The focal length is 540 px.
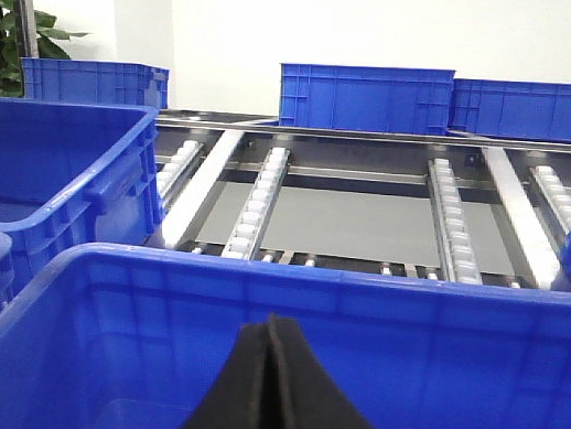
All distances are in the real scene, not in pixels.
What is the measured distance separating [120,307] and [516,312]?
0.287 meters

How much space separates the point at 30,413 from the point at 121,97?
4.675 feet

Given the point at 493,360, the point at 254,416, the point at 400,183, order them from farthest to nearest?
the point at 400,183, the point at 493,360, the point at 254,416

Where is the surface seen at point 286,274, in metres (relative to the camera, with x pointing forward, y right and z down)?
(0.380, 0.000, 0.042)

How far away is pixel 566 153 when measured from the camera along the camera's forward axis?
0.895m

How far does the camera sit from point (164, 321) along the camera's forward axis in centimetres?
41.9

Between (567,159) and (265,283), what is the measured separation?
70.7 cm

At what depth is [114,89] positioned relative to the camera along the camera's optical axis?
164.7cm

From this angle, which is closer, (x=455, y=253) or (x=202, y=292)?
(x=202, y=292)

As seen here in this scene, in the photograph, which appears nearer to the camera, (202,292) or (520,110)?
(202,292)

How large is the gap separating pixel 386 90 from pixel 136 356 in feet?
2.997

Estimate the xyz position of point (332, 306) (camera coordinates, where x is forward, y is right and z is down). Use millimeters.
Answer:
(384, 33, 65)

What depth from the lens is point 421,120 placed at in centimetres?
120.3

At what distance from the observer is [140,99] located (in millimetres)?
1640

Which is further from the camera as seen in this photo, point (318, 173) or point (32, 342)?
point (318, 173)

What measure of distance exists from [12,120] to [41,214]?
1.082 feet

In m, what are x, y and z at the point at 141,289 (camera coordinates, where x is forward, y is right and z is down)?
(0.408, -0.110, 0.057)

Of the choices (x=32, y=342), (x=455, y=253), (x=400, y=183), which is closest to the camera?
(x=32, y=342)

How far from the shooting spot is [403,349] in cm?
39.2

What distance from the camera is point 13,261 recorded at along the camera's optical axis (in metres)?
0.426

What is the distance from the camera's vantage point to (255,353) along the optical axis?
0.097m

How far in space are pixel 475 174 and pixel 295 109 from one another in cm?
45.5

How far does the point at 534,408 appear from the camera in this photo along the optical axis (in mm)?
399
